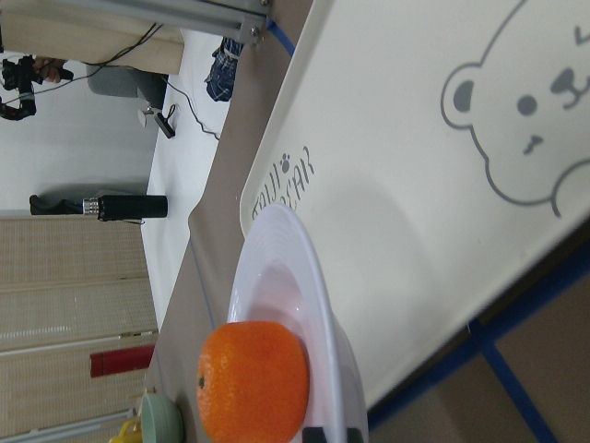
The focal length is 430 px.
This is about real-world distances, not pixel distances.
Operator: Measure the straight-line distance from pixel (14, 298) to pixel (45, 230).
Robot: ~41.0 cm.
Operator: Order pixel (498, 115) and pixel (414, 77) by distance to the camera: which is closest?
Robot: Pixel (498, 115).
Operator: Quick one: depth of pixel (453, 418)?
Robot: ~25.4 cm.
Operator: Give me the depth of pixel (14, 298).
Robot: ~183.7 cm.
Operator: How far into the scene is pixel (45, 230), counting from the camera?
Robot: ~212.6 cm.
Operator: Which is closer to the camera if you compare pixel (270, 137) and pixel (524, 75)?
Robot: Pixel (524, 75).
